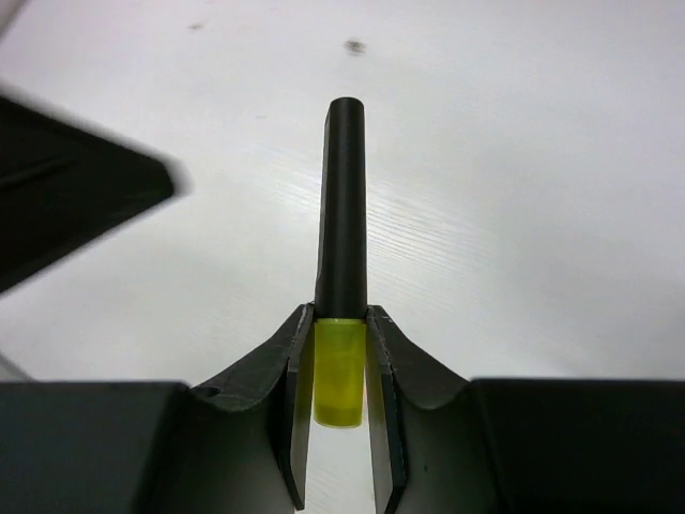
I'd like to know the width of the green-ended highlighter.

Approximately 15 mm.

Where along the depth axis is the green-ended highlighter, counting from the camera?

Approximately 133 mm.

